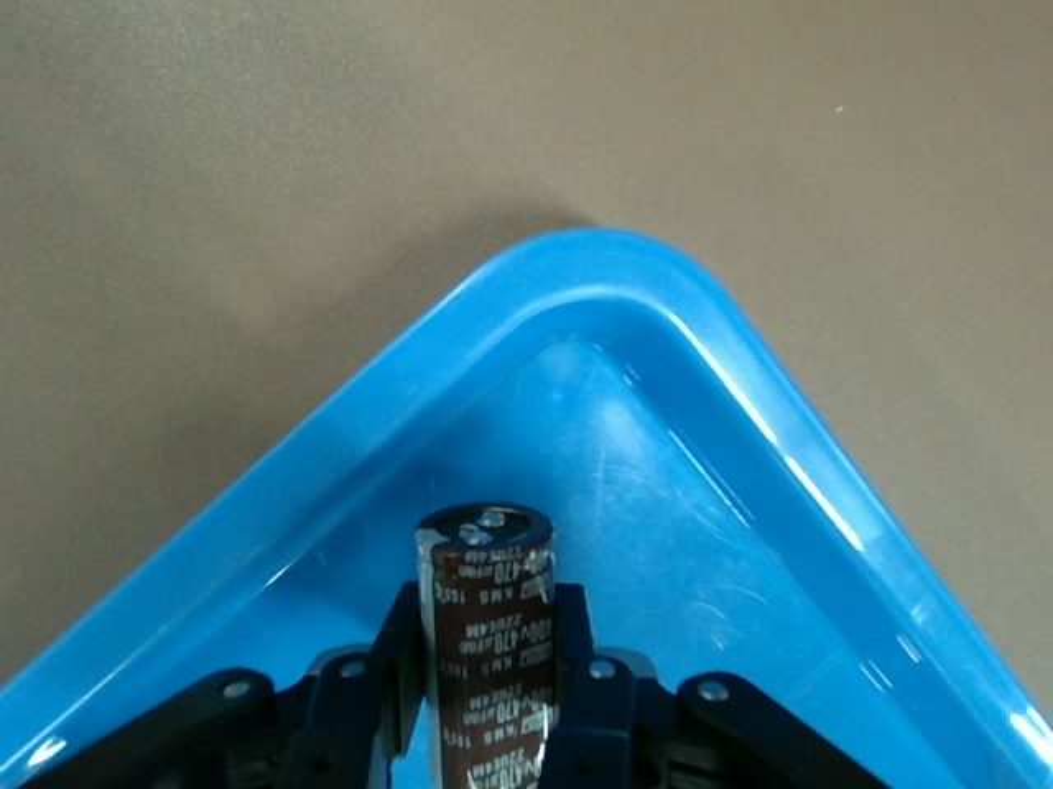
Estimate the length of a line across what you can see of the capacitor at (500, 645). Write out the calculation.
True size ≈ 2.6 cm
Opposite edges: (427, 650), (554, 643)
Apparent size = sqrt((554 - 427)^2 + (650 - 643)^2) = 127 px
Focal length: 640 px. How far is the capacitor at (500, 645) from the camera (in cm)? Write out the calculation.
Depth = focal length * true size / apparent size = 640 * 2.6 / 127 = 13.1 cm
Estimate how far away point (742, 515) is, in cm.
16.7
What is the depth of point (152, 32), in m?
0.133
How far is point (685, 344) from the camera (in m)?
0.127
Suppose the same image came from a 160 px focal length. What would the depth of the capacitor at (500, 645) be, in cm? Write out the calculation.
Depth = focal length * true size / apparent size = 160 * 2.6 / 127 = 3.3 cm
